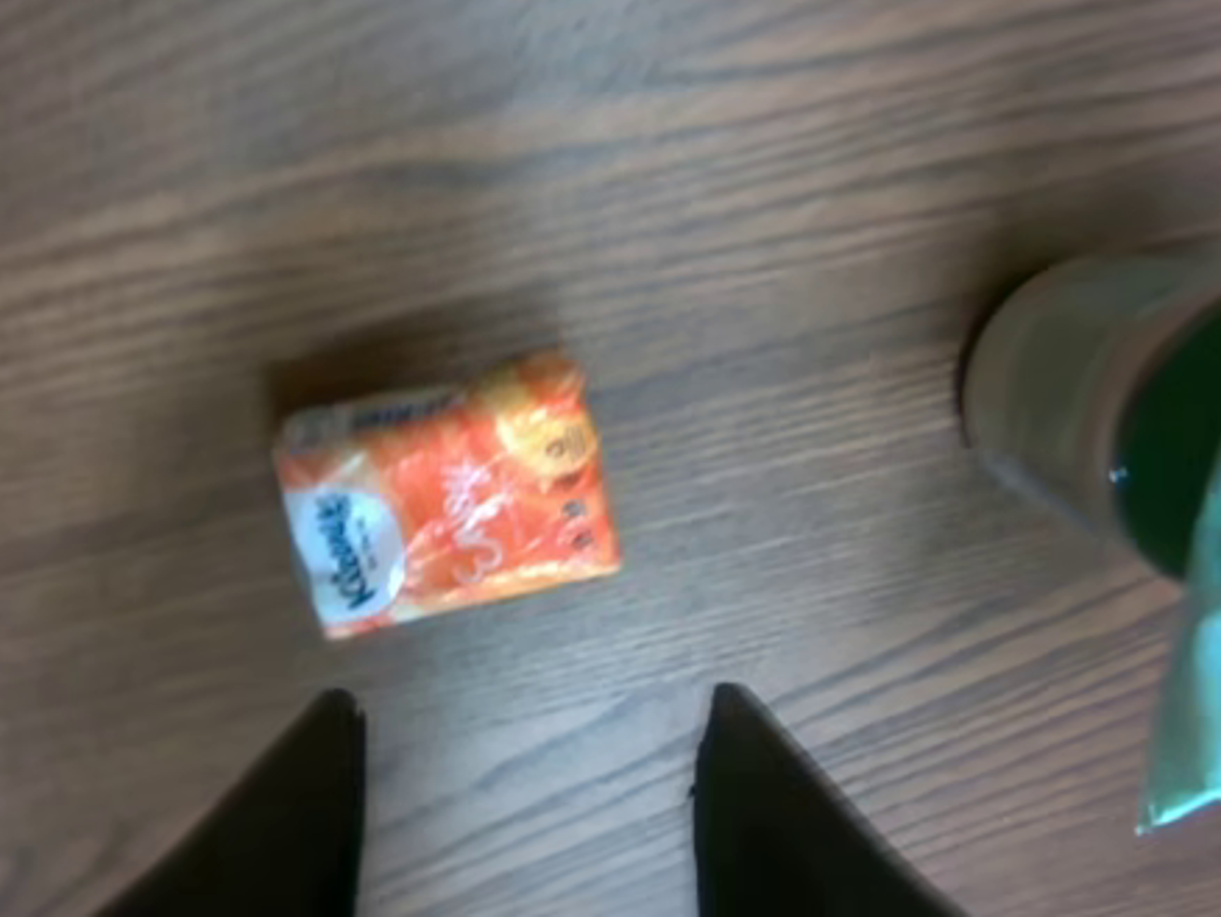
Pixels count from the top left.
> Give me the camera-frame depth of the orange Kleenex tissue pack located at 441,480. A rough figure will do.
20 centimeters.
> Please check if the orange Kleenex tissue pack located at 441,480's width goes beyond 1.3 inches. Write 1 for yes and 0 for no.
1
